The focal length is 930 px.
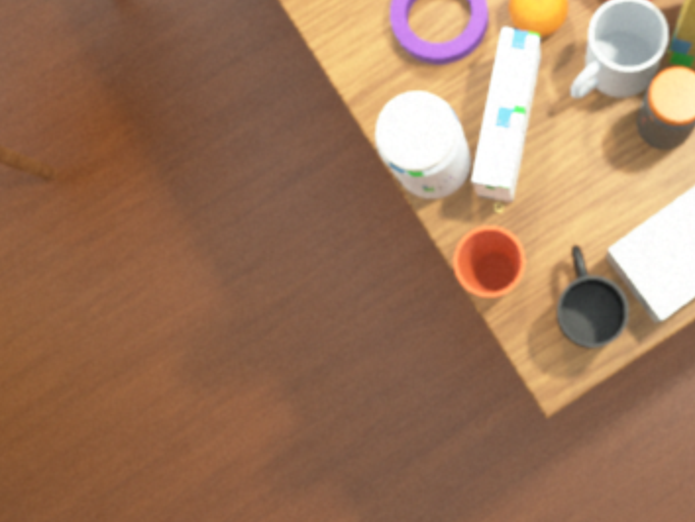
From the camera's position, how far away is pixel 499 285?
0.99m

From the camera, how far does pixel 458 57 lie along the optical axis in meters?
1.02

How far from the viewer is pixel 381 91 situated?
1.05m

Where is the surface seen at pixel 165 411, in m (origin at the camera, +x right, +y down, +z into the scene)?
(-0.316, 0.263, 1.750)

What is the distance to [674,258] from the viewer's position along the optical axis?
2.975 ft

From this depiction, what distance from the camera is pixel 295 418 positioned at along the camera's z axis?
1700 mm

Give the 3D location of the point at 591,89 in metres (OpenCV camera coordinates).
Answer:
(0.265, -0.186, 0.976)

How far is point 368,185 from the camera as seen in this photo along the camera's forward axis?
172.0 centimetres

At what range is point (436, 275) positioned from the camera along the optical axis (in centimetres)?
167.5

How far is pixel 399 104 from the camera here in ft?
2.91

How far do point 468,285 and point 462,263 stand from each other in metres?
0.04

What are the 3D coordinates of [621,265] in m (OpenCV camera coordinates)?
(0.276, 0.006, 0.918)

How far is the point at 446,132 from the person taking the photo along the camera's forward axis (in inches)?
34.47
